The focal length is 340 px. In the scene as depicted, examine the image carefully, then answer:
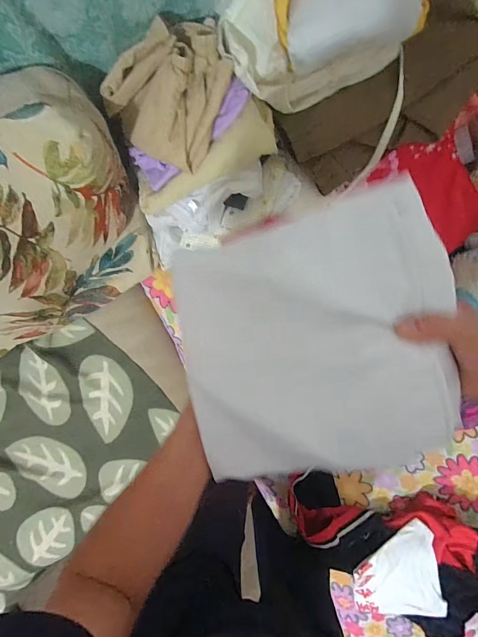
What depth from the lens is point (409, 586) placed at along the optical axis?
726 millimetres

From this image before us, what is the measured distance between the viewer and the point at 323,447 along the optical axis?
292 mm

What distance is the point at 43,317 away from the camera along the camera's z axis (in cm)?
63.5

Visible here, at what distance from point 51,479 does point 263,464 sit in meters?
0.686

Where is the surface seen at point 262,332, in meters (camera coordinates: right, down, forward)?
(0.021, 0.012, 0.292)

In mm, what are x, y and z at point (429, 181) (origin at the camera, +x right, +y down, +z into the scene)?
(378, -273, 666)

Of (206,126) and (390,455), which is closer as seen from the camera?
(390,455)

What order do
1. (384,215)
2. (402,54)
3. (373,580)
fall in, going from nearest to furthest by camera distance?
(384,215), (402,54), (373,580)

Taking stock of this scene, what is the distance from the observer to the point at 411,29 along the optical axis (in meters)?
0.448

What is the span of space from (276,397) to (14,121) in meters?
0.452

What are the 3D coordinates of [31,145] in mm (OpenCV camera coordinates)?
(-263, -220, 426)

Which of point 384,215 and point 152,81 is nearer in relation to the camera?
point 384,215

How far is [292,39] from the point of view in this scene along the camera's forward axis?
17.56 inches

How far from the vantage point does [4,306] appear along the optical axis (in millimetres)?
565

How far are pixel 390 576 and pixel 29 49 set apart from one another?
109.5 cm

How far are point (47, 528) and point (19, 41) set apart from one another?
921mm

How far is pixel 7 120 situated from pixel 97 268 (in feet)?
0.971

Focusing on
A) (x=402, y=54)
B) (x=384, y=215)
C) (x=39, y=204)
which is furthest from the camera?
(x=402, y=54)

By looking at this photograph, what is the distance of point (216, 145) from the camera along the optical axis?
0.525 meters

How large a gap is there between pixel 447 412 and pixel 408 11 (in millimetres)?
499

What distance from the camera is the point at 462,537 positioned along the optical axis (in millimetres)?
698

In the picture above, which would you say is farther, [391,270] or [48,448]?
[48,448]

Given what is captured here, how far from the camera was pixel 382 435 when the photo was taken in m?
0.278
